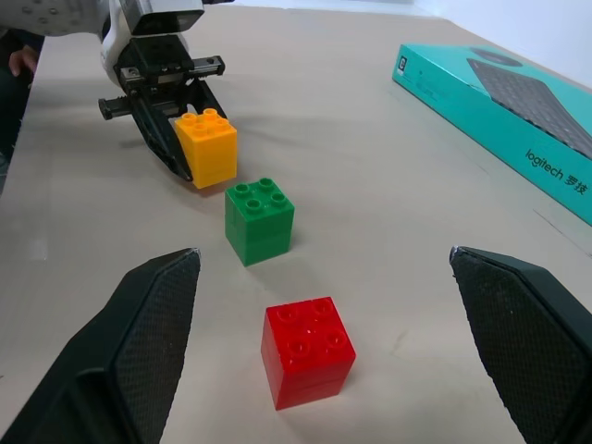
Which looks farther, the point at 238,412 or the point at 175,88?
the point at 175,88

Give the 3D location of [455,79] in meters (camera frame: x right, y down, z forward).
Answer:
(0.171, -0.148, 0.377)

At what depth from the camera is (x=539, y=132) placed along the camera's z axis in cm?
31.0

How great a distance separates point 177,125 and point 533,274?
219mm

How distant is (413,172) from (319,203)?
10.2cm

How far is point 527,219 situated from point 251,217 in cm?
22.6

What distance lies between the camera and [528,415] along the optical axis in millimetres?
69

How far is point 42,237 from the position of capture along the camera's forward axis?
21.3 centimetres

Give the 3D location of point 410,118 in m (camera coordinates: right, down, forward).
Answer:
(0.129, -0.111, 0.394)

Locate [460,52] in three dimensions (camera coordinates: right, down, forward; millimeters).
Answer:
(209, -210, 448)

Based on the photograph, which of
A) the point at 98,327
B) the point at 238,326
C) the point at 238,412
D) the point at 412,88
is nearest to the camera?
the point at 98,327

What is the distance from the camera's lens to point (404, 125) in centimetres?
38.2

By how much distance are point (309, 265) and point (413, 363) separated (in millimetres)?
78

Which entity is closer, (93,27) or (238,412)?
(238,412)

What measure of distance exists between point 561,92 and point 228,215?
1.257 ft

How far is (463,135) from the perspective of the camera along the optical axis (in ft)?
1.245

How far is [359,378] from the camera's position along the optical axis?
0.174 metres

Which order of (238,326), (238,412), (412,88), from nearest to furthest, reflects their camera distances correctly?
(238,412) < (238,326) < (412,88)

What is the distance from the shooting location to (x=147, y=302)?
6.8cm

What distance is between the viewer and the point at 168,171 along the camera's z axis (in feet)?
0.894

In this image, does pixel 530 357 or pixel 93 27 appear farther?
pixel 93 27

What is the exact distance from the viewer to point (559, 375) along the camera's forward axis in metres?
0.062

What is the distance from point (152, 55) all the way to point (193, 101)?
0.150 ft
